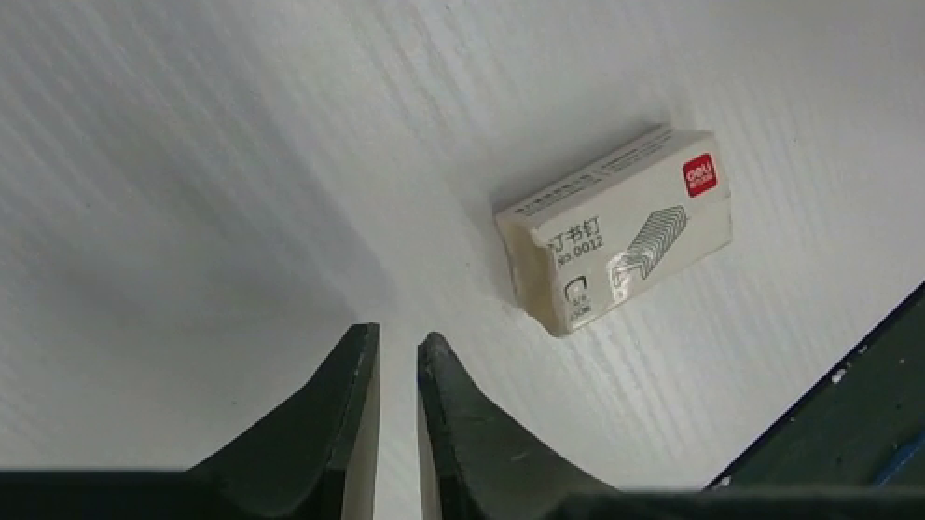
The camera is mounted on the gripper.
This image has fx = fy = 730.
**Question:** The small beige staple box at (631,218) is how far from the camera? Roughly is fine. Spell it out.
**Answer:** Sixteen centimetres.

**Question:** What width must the gripper clear to close on the small beige staple box at (631,218)? Roughly is fine. Spell it out.
**Answer:** Three centimetres.

**Question:** What is the real-world size of the small beige staple box at (631,218) at its longest? Roughly is fine. Spell it out.
**Answer:** Six centimetres.

